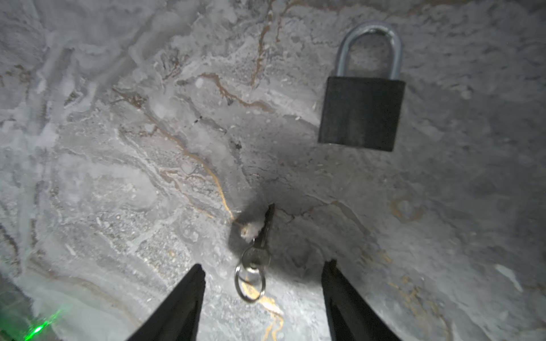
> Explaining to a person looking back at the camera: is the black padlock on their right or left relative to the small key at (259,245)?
left
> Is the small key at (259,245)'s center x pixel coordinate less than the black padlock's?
yes
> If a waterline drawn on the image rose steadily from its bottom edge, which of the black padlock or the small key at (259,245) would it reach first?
the small key
